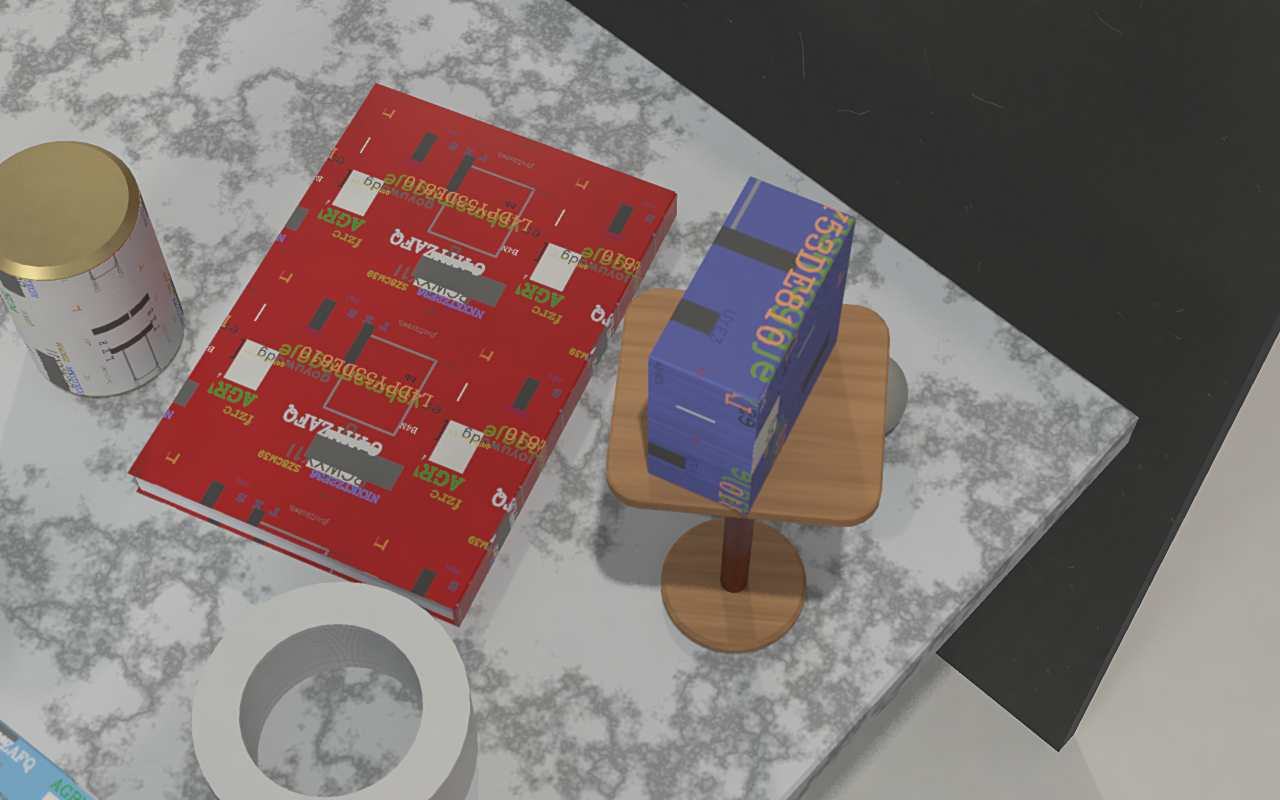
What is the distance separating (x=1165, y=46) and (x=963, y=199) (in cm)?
22.6

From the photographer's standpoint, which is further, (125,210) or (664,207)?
(664,207)

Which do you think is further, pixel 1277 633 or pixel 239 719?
pixel 1277 633

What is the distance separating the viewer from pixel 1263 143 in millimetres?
984

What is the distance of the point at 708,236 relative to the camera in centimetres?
103.6

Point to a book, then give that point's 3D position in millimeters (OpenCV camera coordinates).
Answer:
[409, 351], at (-108, -23, 981)

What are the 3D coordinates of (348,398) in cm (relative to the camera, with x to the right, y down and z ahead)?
(-13.5, -0.1, 96.9)

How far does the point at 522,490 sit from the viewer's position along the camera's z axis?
0.95 m

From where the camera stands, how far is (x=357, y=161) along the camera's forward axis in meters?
1.03

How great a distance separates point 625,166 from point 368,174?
130mm

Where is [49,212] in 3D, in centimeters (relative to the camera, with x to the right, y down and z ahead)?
(-25.8, -8.2, 91.1)

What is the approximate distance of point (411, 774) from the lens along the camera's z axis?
2.788ft

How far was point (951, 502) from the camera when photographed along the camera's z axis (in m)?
0.96

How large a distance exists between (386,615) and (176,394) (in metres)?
0.18

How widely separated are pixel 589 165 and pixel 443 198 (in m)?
0.07

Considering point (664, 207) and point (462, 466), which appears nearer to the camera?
point (462, 466)

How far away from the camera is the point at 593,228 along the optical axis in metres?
1.01

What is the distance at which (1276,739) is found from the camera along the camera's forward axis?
1.63m
